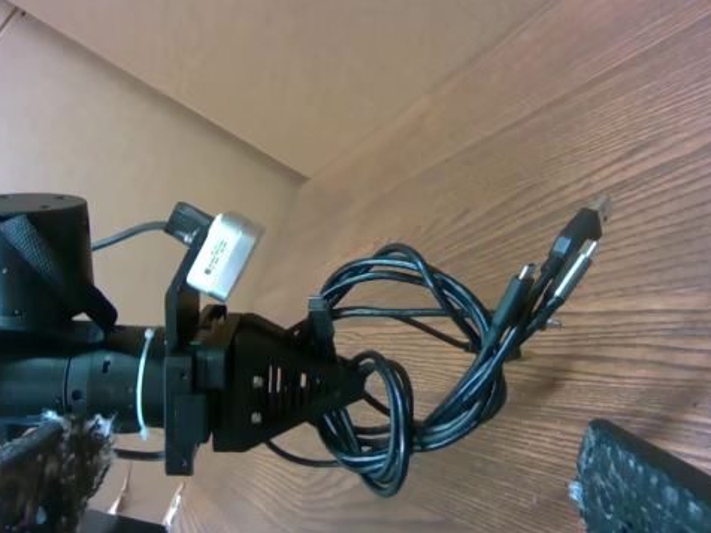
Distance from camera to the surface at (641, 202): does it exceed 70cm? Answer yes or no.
no
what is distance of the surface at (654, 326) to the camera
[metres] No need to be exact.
about 0.29m
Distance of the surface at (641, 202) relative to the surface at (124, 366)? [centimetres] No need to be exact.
about 34cm
